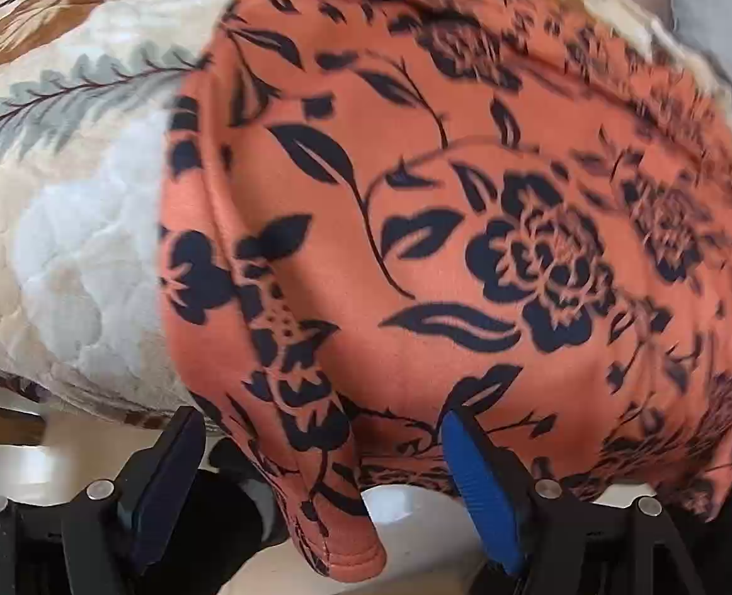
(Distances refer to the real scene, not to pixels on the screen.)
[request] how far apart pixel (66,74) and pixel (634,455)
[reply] 14.0 inches
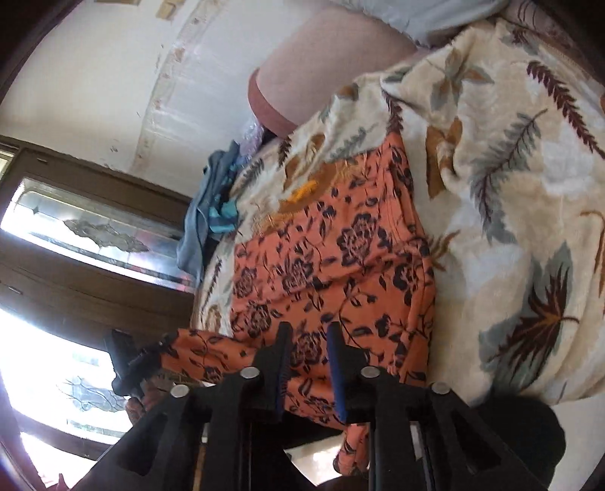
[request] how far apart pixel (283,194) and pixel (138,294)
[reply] 38.1 inches
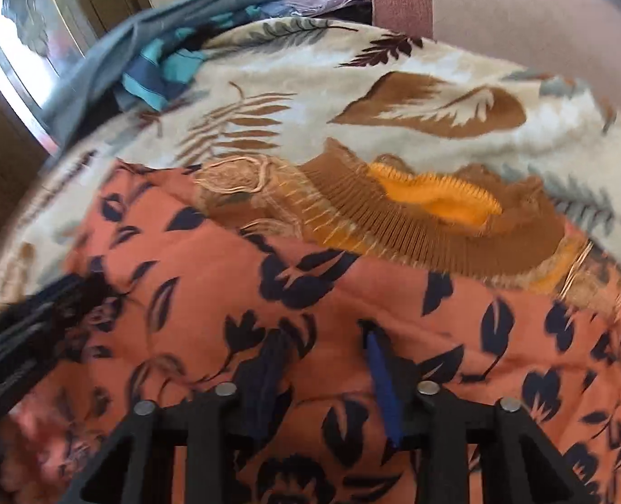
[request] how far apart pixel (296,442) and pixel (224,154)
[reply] 7.7 inches
